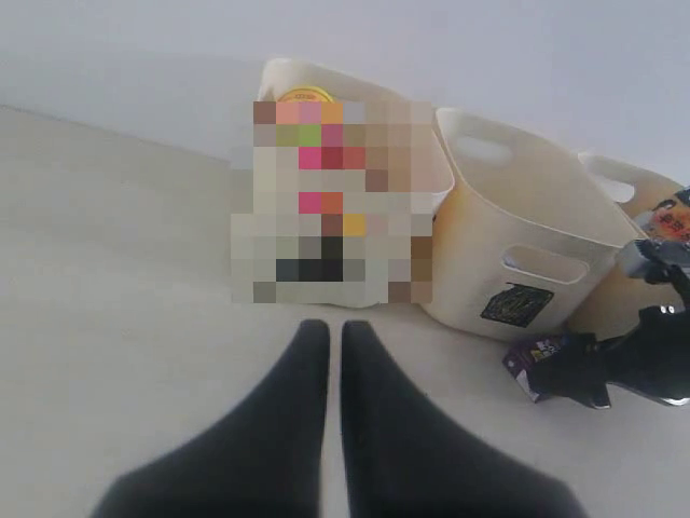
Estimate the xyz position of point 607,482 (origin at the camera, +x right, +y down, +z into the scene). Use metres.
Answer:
(0.215, 0.201, 0.436)

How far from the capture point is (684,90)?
630 mm

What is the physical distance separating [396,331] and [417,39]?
0.318 m

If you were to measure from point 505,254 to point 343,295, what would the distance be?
0.148 metres

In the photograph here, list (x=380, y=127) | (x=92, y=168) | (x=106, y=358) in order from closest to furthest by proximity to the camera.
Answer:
1. (x=106, y=358)
2. (x=92, y=168)
3. (x=380, y=127)

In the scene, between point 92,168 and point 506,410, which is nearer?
point 506,410

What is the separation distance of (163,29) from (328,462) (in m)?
0.458

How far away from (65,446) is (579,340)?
1.259 feet

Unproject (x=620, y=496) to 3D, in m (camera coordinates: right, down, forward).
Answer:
(0.222, 0.209, 0.429)

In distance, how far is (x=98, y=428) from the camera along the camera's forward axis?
0.334 meters

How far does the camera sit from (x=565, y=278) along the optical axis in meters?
0.486

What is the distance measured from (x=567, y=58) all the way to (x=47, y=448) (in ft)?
1.992

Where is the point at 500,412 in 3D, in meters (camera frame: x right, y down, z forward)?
(0.136, 0.153, 0.460)

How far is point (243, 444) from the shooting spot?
6.6cm

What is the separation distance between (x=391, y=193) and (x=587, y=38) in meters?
0.344

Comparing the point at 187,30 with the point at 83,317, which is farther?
the point at 187,30

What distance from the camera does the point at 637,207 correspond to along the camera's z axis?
0.693 meters

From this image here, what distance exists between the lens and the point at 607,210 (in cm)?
53.2

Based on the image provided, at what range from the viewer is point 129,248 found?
0.474m

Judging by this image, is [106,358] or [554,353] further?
[554,353]

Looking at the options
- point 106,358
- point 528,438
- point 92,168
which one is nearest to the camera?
point 106,358

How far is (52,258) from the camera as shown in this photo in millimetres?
435

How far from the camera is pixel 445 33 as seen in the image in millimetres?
581
